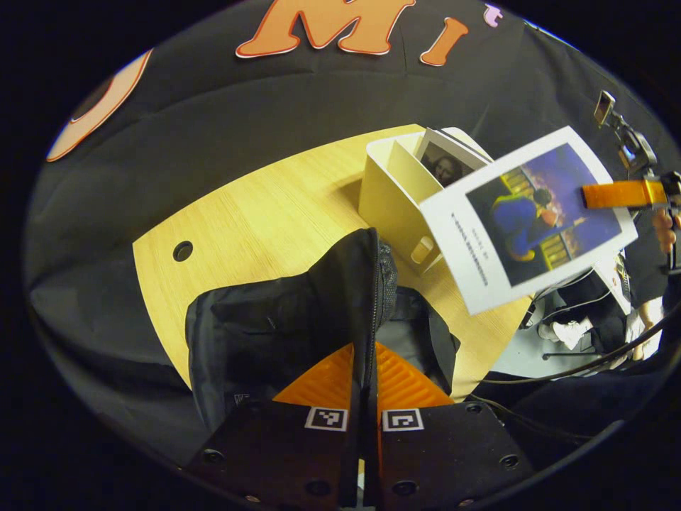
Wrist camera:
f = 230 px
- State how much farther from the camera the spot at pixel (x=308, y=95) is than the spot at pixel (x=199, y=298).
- about 9.0 cm
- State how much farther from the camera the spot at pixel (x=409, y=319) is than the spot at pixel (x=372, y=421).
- about 25.7 cm
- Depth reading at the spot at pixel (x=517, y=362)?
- about 107.1 cm
